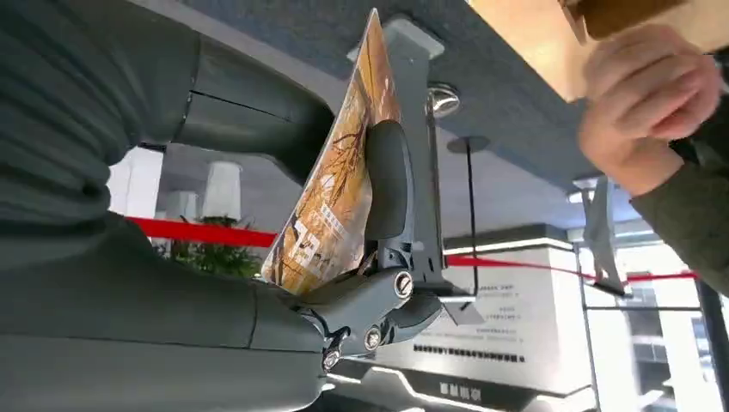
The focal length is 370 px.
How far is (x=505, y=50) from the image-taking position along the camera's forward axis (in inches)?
62.61

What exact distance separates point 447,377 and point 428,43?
5.253 meters

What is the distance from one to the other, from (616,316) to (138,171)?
5.717m

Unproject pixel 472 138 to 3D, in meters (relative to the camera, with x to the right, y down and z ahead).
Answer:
(0.700, -0.458, 2.433)

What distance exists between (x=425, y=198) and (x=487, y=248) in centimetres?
442.7

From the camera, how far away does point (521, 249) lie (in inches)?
200.76

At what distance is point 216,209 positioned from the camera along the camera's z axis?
2724 millimetres

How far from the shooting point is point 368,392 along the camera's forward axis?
6703 mm

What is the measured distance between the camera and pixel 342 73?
5.752 feet

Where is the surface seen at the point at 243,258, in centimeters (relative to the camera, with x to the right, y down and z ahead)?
(-90.3, 37.5, 276.2)

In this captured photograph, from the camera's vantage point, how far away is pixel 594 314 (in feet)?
16.875

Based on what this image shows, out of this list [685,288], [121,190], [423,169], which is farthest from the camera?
[685,288]

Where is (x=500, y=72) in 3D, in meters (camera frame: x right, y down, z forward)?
(0.636, -0.640, 1.741)

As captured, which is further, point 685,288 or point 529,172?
point 685,288

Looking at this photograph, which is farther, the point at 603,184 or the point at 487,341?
the point at 487,341

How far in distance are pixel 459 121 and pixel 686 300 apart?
430.5 cm

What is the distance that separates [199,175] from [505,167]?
2518 mm

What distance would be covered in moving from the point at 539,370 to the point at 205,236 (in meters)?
4.779

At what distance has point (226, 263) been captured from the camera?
2662 mm

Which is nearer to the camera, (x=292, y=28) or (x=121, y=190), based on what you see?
(x=292, y=28)

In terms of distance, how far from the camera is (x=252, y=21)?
1.435 m

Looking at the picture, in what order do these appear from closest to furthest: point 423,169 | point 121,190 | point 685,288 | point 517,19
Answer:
point 517,19
point 423,169
point 121,190
point 685,288

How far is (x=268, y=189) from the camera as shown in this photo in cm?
349.8
